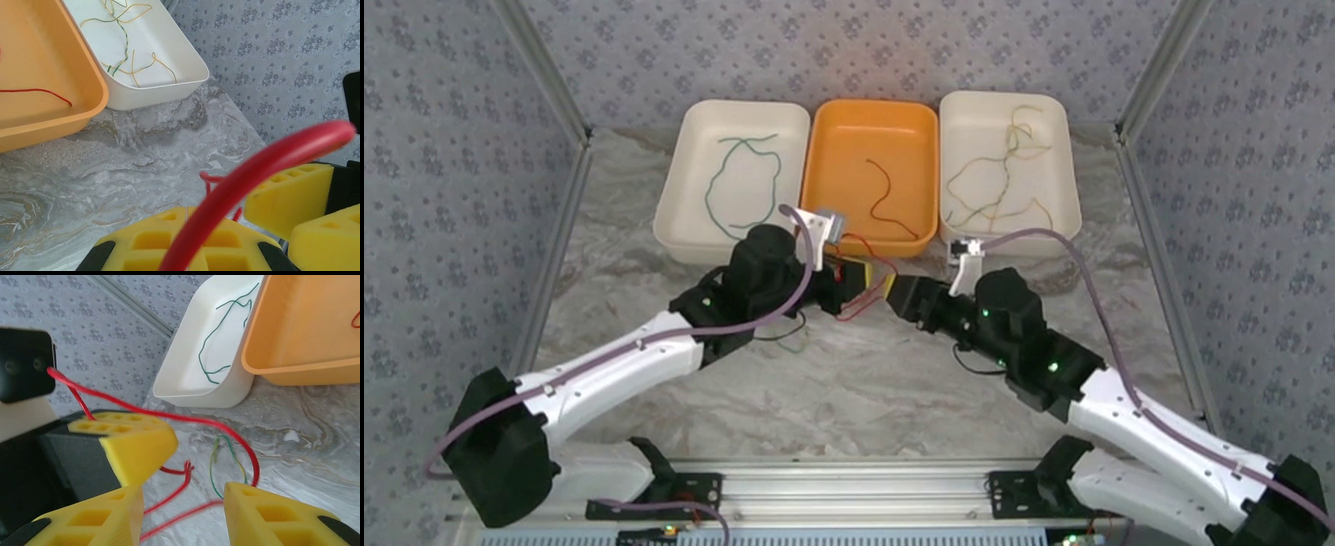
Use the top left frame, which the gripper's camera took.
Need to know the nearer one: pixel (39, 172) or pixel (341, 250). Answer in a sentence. Pixel (341, 250) is nearer the lens.
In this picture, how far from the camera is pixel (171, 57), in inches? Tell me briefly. Looks like 21.1 inches.
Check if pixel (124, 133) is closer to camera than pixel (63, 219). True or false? false
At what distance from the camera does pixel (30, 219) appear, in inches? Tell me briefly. 9.6 inches or so.
